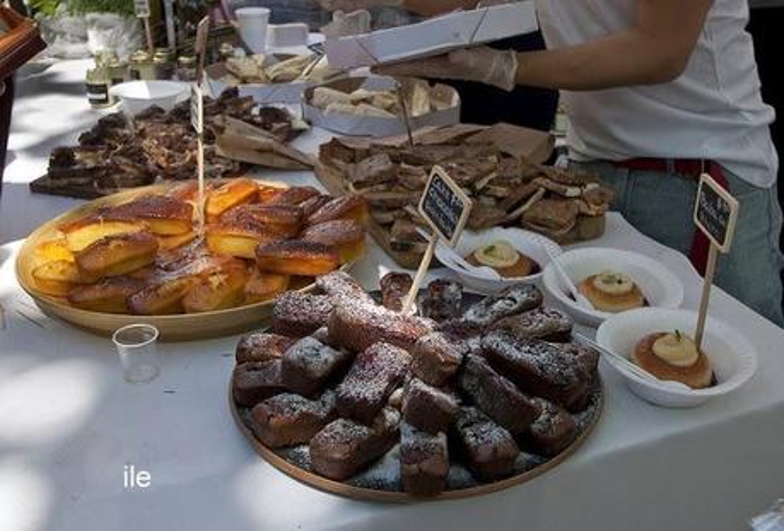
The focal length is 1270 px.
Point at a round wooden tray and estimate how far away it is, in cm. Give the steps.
Pixel: (403, 495)
Edges: (267, 461), (591, 431)
Size in pixels = sqrt((591 - 267)^2 + (461 - 431)^2) = 325 px
Real size: about 32.9 cm
Distance from the camera = focal length * real size / size in pixels = 1270 * 32.9 / 325 = 128.6 cm
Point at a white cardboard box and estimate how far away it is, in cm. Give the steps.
Pixel: (376, 122)
Edges: (303, 111), (458, 110)
Size in pixels = sqrt((458 - 303)^2 + (111 - 110)^2) = 155 px
Real size: about 28.0 cm
Distance from the camera = focal length * real size / size in pixels = 1270 * 28.0 / 155 = 229.4 cm
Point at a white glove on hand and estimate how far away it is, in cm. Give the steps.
Pixel: (463, 67)
Edges: (373, 69), (516, 67)
Size in pixels = sqrt((516 - 373)^2 + (69 - 67)^2) = 143 px
Real size: about 21.1 cm
Distance from the camera = focal length * real size / size in pixels = 1270 * 21.1 / 143 = 187.4 cm
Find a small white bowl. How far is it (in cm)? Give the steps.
Pixel: (713, 344)
Edges: (596, 335), (755, 369)
Size in pixels = sqrt((755 - 596)^2 + (369 - 335)^2) = 163 px
Real size: about 18.7 cm
Distance from the camera = focal length * real size / size in pixels = 1270 * 18.7 / 163 = 145.7 cm
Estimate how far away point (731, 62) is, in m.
1.951
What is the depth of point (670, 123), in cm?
197.5
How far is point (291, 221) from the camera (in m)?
1.648
